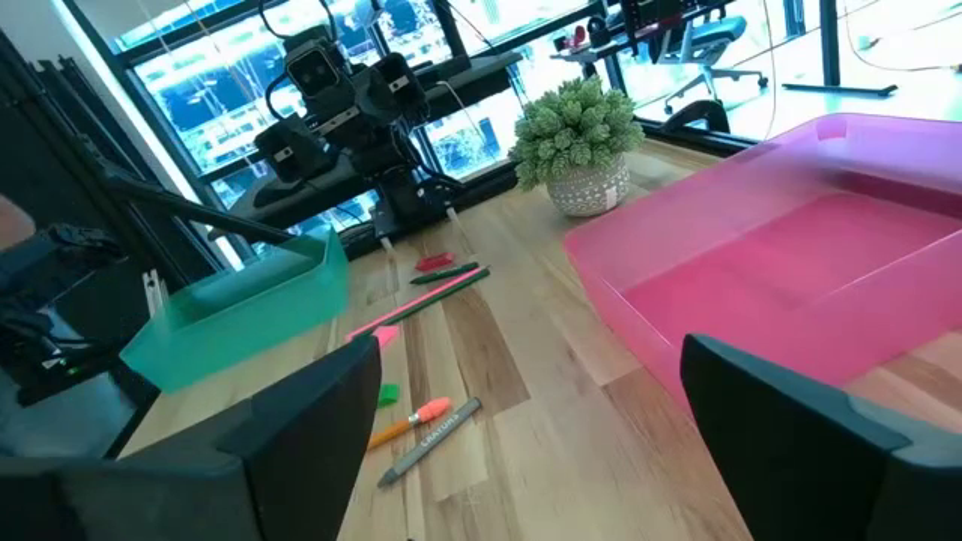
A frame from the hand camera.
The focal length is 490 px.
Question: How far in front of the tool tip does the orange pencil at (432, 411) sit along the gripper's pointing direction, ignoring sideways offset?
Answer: 20.4 cm

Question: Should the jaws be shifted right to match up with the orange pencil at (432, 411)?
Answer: No

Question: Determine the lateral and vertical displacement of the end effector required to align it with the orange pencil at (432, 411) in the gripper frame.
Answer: Left: 5.4 cm; down: 16.5 cm

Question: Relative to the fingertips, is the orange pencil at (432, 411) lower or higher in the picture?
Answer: Lower

